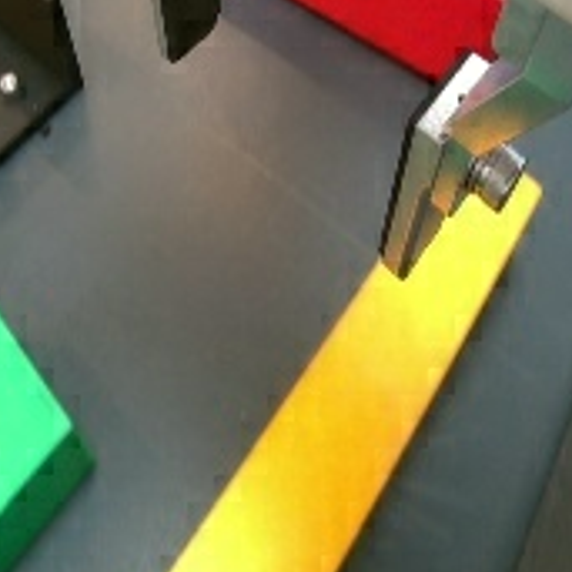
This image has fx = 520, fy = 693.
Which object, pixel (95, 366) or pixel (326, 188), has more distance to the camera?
pixel (326, 188)
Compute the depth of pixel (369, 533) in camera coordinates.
7.9 inches
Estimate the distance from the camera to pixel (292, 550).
6.4 inches
